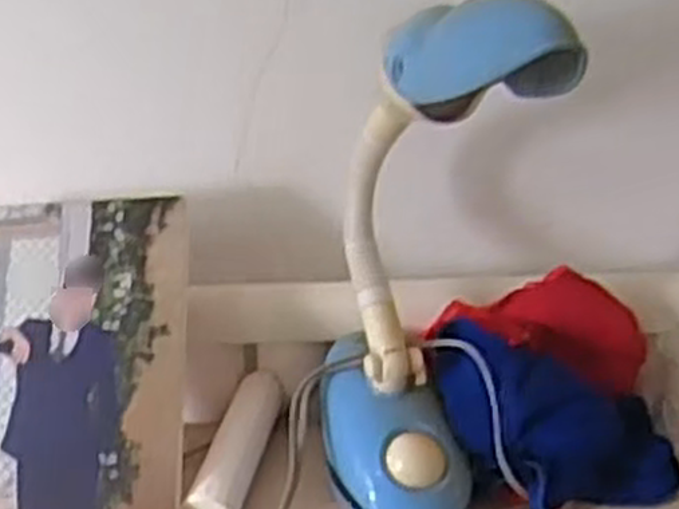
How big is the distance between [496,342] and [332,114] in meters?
0.22

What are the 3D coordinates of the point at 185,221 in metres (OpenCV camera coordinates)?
(-0.117, -0.025, 0.811)

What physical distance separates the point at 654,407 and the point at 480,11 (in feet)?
1.22

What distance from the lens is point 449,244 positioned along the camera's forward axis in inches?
34.52

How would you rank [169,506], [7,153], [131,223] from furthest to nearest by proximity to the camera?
[7,153] > [131,223] > [169,506]

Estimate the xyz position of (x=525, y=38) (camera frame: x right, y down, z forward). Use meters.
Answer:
(0.096, -0.112, 0.564)

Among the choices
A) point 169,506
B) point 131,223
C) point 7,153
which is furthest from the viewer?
point 7,153

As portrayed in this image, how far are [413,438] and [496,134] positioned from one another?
0.804 feet

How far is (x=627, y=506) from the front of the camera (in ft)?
2.59

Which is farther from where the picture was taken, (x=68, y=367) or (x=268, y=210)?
(x=268, y=210)

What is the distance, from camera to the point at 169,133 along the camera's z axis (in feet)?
2.89

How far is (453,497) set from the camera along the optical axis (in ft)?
2.46

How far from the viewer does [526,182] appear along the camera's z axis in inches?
33.20

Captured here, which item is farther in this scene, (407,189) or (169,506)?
(407,189)

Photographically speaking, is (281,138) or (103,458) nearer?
(103,458)

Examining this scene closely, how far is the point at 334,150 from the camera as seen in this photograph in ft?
2.87

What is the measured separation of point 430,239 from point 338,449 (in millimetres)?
194

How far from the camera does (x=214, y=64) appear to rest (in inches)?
34.10

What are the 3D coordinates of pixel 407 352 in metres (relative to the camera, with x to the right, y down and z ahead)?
(0.048, 0.070, 0.768)

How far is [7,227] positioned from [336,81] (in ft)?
0.93

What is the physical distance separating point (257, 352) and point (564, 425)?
264 millimetres

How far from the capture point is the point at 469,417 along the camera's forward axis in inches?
30.00

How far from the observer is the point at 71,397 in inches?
30.37
